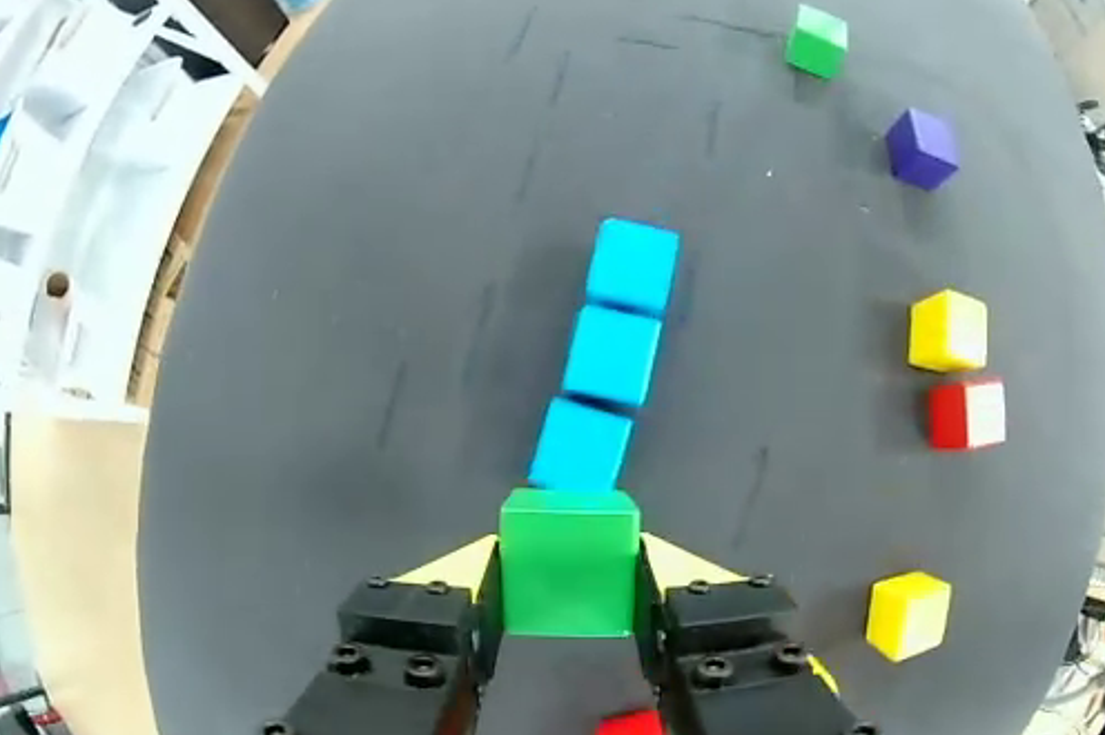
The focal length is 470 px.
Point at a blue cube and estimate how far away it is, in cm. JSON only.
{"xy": [631, 263], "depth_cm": 17.1}
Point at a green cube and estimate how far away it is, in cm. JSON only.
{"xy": [816, 47], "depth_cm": 18.8}
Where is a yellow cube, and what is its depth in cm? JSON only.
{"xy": [910, 604], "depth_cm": 14.2}
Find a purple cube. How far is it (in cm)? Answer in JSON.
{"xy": [918, 141], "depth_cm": 16.8}
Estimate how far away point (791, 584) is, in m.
0.176
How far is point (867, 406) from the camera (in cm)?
18.4
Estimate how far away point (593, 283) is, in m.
0.172
